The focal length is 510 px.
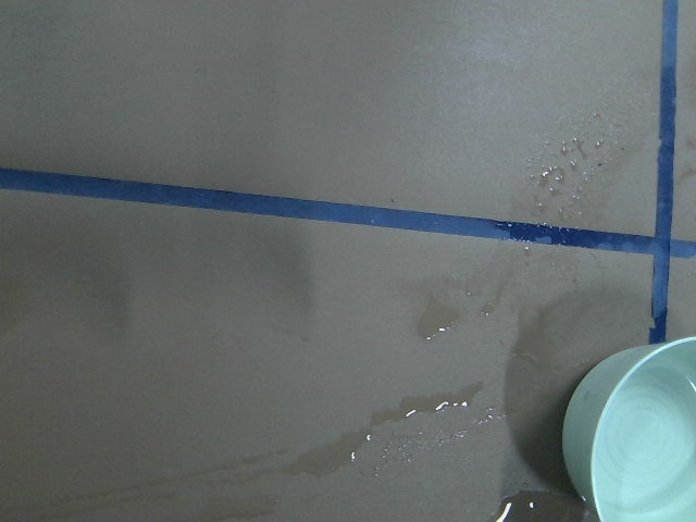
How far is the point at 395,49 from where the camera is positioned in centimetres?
26.7

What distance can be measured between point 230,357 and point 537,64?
0.746ft

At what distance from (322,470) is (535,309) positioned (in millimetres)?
141

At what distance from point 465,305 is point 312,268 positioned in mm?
84

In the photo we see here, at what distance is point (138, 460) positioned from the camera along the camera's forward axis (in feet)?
0.798

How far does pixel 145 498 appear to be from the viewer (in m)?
0.243

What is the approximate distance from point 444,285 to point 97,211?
177 millimetres

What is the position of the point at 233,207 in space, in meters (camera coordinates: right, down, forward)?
(-0.058, -0.028, 0.253)

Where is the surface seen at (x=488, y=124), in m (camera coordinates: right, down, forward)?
(0.076, -0.075, 0.274)

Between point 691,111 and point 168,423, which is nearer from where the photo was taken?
point 168,423

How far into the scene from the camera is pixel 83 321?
0.241 meters

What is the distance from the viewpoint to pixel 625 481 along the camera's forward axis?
0.891 feet

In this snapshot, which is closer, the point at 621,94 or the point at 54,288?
the point at 54,288

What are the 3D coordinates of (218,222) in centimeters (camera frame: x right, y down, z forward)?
(-6.5, -2.1, 25.2)

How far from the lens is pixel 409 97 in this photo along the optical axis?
0.268 meters

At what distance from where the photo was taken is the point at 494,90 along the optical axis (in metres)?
0.274

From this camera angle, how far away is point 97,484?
0.240 m

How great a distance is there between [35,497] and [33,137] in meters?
0.170

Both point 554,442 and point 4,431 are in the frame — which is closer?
point 4,431

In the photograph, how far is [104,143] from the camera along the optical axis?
24.5 centimetres

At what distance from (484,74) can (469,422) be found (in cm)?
18.7
